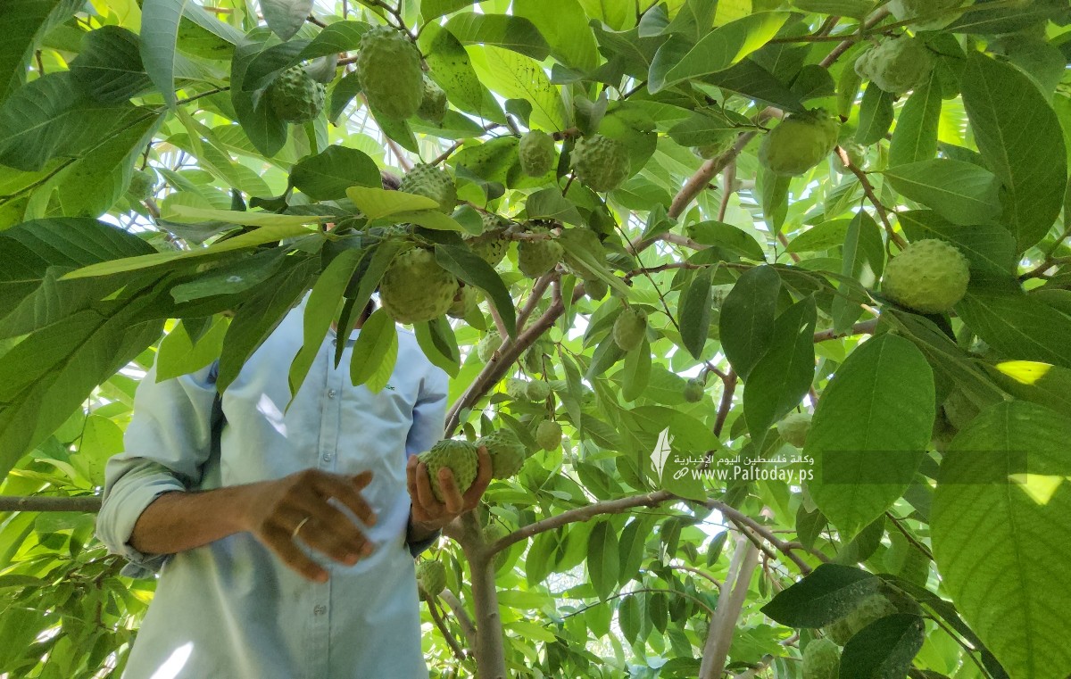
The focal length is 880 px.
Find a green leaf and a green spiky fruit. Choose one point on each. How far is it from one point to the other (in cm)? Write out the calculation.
Green leaf: at (871, 431), depth ≈ 67.0 cm
Green spiky fruit: at (927, 277), depth ≈ 78.4 cm
Offset in the image plane ≈ 15.6 cm
Depth offset = 78.4 − 67.0 = 11.4 cm
Straight-line distance = √(offset in the image plane² + depth offset²) = √(15.6² + 11.4²) = 19.3 cm
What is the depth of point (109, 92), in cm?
81.0
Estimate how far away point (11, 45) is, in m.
0.689
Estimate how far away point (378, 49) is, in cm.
81.4
